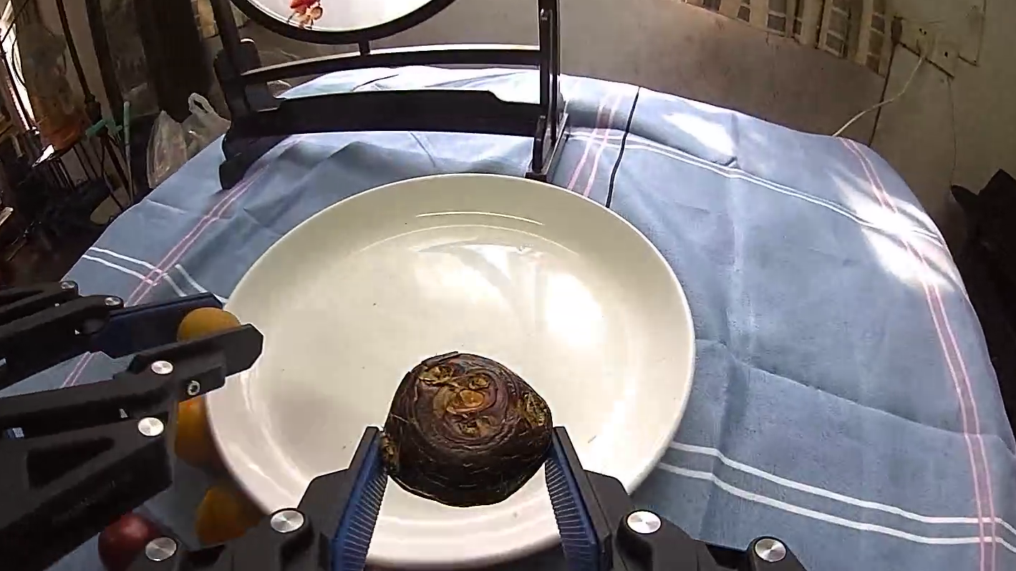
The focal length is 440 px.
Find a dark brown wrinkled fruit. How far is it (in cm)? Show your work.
Position in the image: (469, 427)
Endpoints: (390, 406), (546, 458)
Apparent span = sqrt((546 - 390)^2 + (458 - 406)^2) = 164 px
Real span: about 4.2 cm
Depth = focal length * real span / apparent span = 440 * 4.2 / 164 = 11.3 cm
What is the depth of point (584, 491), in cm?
9.0
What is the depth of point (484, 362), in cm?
12.1
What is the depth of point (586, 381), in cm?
21.2
